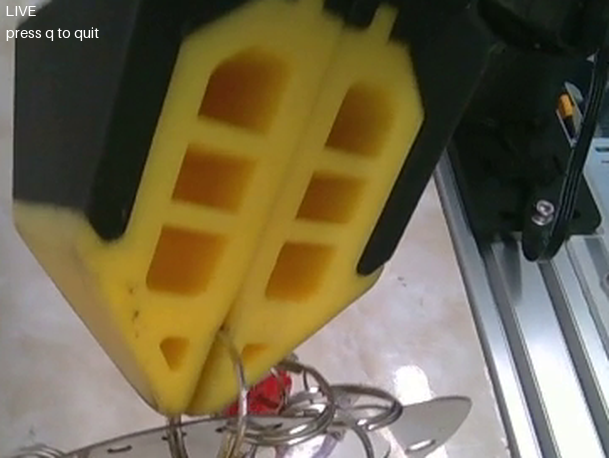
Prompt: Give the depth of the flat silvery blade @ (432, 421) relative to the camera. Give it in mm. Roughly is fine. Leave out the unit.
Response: 302

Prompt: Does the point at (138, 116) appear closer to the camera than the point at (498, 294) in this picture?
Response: Yep

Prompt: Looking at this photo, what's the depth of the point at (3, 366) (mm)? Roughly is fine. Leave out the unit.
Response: 291

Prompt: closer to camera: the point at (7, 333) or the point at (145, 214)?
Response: point at (145, 214)

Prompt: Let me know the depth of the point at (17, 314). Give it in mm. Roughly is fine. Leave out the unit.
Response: 307

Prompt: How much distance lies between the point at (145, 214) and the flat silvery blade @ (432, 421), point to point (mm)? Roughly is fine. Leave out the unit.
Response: 252

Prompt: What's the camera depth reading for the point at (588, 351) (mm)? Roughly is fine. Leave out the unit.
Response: 336

